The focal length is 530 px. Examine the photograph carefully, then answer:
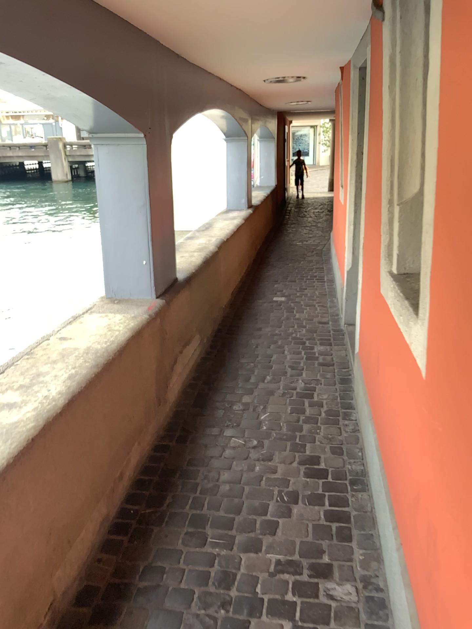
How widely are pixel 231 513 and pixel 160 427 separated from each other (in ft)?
2.56

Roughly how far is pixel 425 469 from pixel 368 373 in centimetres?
128

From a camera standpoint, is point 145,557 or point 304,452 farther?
point 304,452

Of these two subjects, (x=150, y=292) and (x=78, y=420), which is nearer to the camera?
(x=78, y=420)

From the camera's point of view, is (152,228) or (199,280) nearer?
(152,228)

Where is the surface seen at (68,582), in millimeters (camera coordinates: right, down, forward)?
(-579, 958, 1830)

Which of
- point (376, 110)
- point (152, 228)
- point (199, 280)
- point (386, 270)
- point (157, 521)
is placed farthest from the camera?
point (199, 280)

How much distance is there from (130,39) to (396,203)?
143 centimetres

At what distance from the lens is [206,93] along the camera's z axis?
13.0 feet

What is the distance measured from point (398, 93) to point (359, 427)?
1605 mm

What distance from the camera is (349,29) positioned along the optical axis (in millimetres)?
2730

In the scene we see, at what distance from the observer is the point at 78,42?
6.15ft

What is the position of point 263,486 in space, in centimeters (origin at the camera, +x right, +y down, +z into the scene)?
(12, 79, 233)

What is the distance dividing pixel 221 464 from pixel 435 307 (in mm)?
1664

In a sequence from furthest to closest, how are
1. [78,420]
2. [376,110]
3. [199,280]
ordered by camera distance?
[199,280] → [376,110] → [78,420]

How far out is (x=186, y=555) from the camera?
196cm

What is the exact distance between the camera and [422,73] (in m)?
1.62

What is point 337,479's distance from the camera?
2.36 metres

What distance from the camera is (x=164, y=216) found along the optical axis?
307 centimetres

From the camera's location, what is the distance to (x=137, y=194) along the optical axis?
279cm

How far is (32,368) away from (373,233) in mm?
1751

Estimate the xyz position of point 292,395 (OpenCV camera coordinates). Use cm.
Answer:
(34, 53, 313)

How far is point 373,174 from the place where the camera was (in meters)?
2.70
